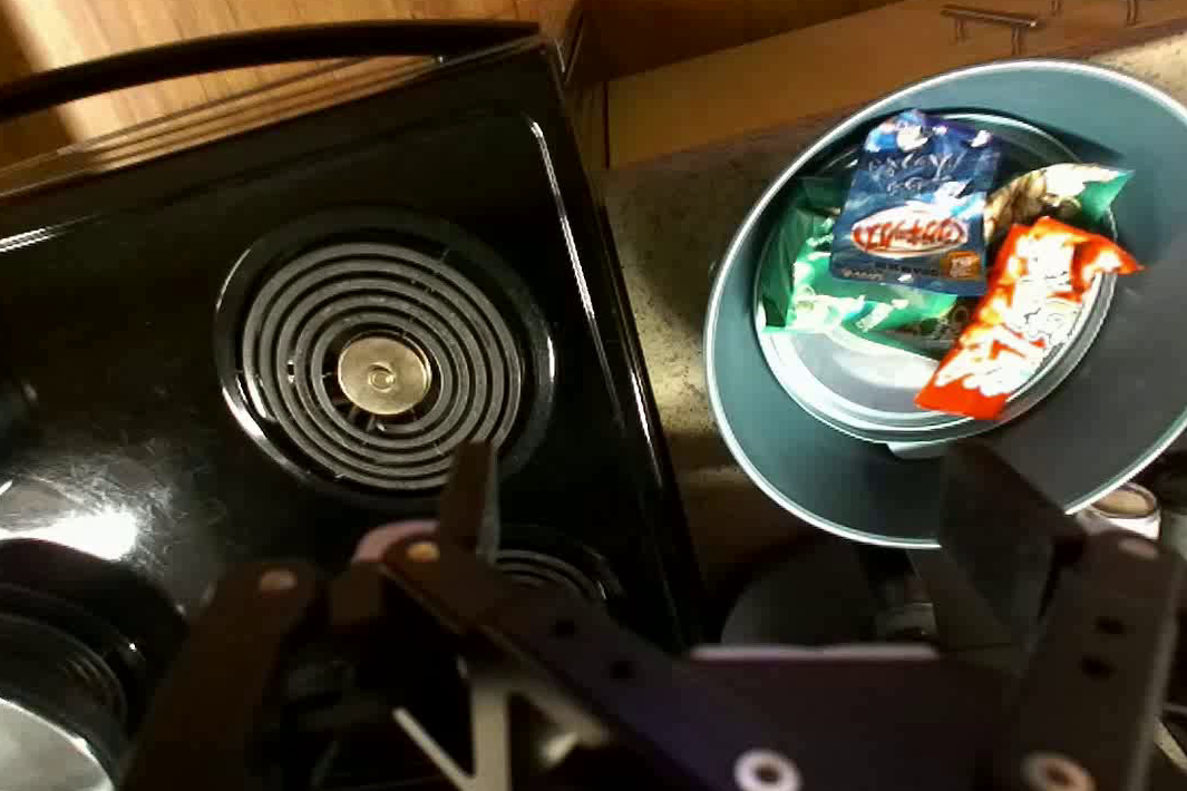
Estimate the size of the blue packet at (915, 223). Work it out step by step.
True span: about 10.1 cm
Endpoints: (907, 284), (931, 117)
Span in the image = sqrt((931 - 907)^2 + (284 - 117)^2) = 169 px
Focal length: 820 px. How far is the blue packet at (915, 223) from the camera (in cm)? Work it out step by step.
Distance from the camera = focal length * true span / span in the image = 820 * 10.1 / 169 = 49.0 cm
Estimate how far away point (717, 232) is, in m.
0.552
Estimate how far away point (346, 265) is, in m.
0.515
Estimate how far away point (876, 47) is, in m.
0.895
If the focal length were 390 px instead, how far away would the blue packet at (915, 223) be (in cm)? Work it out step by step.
Distance from the camera = focal length * true span / span in the image = 390 * 10.1 / 169 = 23.3 cm
